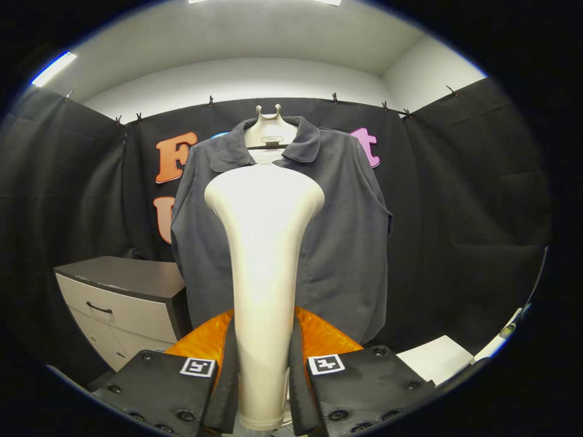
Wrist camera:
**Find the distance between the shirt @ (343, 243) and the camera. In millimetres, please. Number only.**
383

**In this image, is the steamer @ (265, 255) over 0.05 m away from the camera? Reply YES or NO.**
YES.

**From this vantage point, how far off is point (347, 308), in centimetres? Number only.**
35.6

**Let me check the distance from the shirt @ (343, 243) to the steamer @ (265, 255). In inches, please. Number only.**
11.7

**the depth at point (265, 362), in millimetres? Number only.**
81

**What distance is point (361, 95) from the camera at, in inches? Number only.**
45.3

